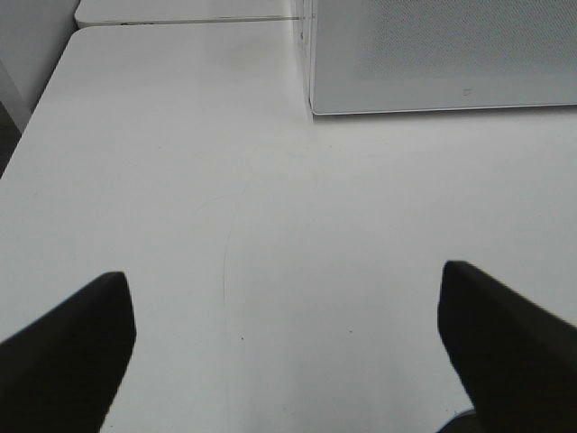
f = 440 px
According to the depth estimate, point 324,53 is 46.2 centimeters from the camera.
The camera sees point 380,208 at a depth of 45.0 centimeters.
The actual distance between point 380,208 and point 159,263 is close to 22.2 centimeters.
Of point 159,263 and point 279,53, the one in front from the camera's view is point 159,263.
